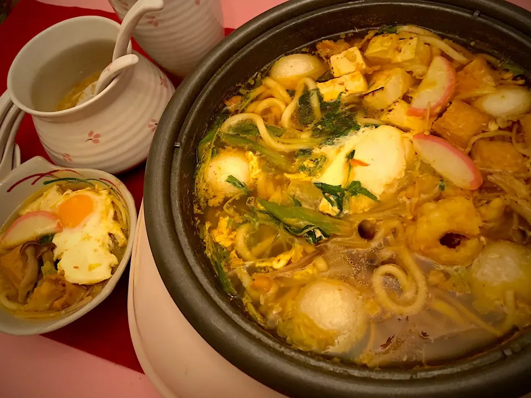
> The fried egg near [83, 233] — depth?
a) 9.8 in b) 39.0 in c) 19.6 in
c)
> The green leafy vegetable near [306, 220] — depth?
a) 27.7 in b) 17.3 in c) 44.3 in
b)
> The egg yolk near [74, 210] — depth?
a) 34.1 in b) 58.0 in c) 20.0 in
c)
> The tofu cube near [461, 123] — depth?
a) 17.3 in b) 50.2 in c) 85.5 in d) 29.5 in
a)
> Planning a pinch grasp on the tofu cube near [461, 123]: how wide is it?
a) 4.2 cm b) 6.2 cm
a)
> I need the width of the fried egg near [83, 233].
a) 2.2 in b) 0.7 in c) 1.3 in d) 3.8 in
a)
